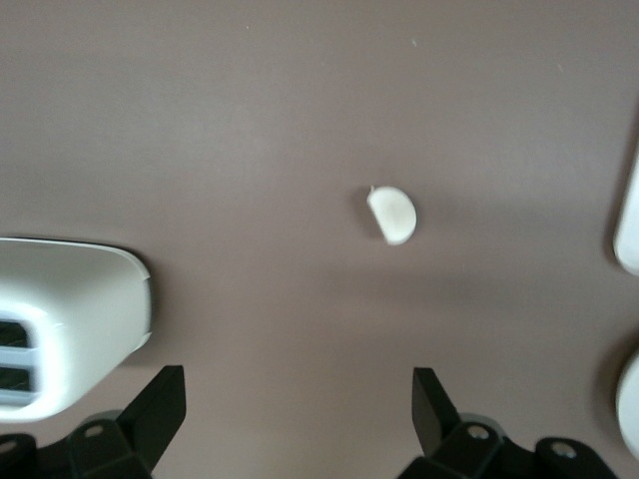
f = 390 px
What's the depth of the point at (569, 299) in this frame? No need to be exact.
=> Roughly 47 centimeters.
What's the depth of the point at (596, 425) in this frame? No need to be exact.
=> Roughly 50 centimeters.
What's the depth of the point at (235, 251) in this frame? No need to be exact.
=> Roughly 47 centimeters.
What's the depth of the point at (204, 181) in this frame? No need to be exact.
=> Roughly 45 centimeters.
What's the depth of the point at (214, 121) in this frame? No need to be exact.
=> Roughly 44 centimeters.
